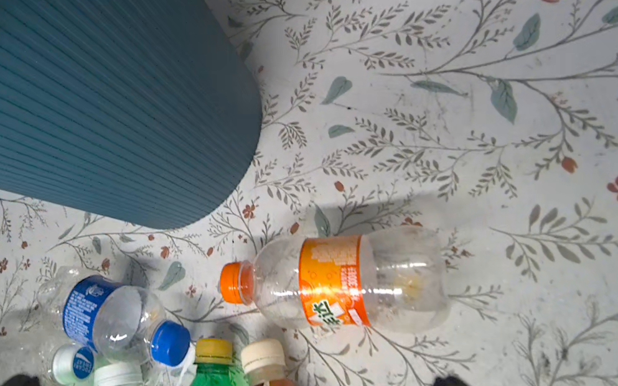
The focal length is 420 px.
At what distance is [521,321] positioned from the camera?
11.76 inches

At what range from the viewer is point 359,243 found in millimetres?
290

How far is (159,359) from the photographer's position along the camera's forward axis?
32.7cm

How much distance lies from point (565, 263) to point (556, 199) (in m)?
0.040

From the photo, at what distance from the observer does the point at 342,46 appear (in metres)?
0.399

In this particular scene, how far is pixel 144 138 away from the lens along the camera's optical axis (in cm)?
26.8

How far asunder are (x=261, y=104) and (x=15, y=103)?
9.75 inches

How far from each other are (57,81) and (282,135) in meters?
0.224

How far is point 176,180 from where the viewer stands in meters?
0.323

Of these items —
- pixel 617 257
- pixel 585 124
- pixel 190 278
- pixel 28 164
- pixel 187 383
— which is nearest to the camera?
pixel 28 164

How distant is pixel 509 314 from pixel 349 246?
4.26 inches

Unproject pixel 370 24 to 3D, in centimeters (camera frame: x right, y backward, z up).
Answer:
(5.4, -39.6, 14.8)

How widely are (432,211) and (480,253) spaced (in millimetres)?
41

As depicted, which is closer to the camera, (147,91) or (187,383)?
(147,91)

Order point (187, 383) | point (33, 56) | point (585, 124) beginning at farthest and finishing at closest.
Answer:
1. point (187, 383)
2. point (585, 124)
3. point (33, 56)

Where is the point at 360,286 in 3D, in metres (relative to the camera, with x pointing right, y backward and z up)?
(0.028, -0.276, -0.054)

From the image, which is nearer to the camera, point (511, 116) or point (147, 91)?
point (147, 91)

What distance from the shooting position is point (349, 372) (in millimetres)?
322

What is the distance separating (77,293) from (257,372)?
17.6 centimetres

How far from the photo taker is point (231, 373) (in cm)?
34.8

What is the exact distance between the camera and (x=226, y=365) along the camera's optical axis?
33.2cm

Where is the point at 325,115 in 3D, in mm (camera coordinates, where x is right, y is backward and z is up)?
(11, -385, 67)

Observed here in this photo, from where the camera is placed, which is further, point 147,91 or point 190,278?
point 190,278
